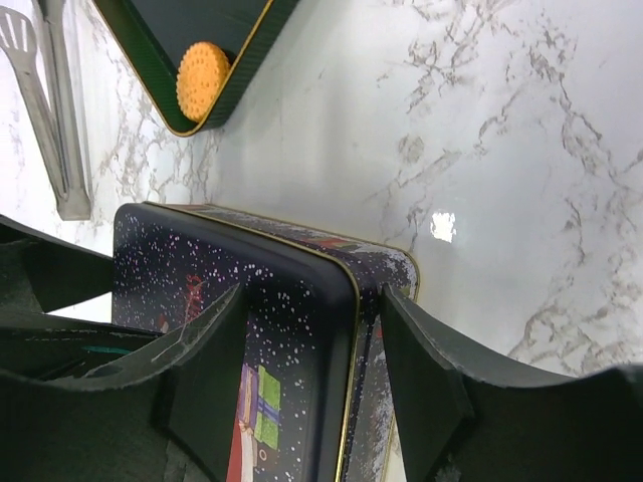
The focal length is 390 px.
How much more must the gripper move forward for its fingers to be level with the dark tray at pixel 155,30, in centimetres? 23.8
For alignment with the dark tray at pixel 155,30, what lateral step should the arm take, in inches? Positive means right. -4.8
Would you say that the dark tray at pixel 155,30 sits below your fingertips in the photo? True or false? false
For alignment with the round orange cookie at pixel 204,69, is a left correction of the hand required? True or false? true
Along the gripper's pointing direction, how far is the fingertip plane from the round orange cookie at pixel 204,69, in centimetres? 15.8
